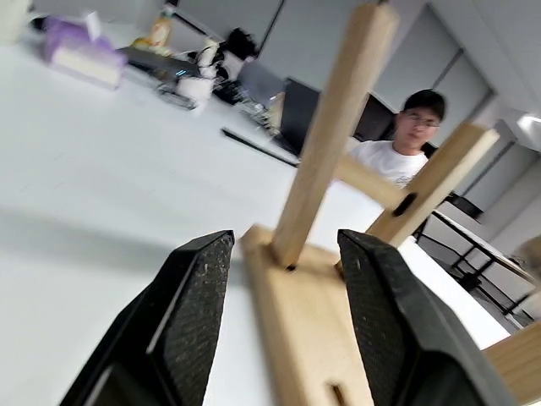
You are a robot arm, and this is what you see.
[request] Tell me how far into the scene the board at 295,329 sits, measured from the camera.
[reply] About 7.2 inches
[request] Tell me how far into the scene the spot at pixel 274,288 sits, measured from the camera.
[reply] About 8.1 inches
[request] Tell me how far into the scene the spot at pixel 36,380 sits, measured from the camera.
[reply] About 4.0 inches
